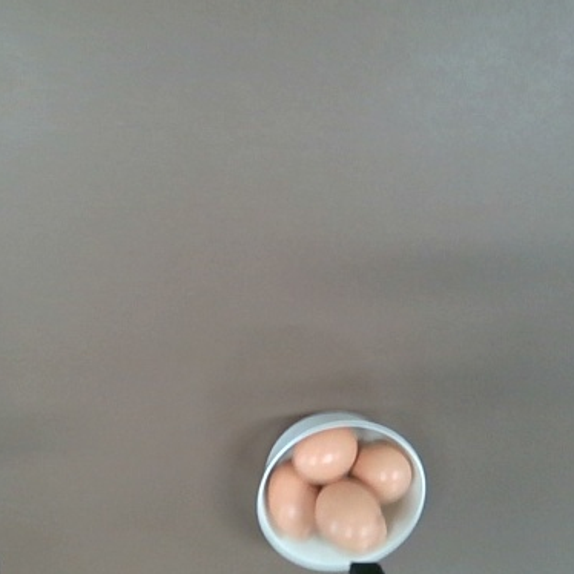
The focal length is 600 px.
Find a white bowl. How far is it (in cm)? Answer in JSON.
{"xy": [315, 554], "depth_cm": 43.0}
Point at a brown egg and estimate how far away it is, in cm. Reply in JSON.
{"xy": [349, 517], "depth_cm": 38.8}
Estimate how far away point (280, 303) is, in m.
0.41
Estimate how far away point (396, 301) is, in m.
0.42
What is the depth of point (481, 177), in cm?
39.3
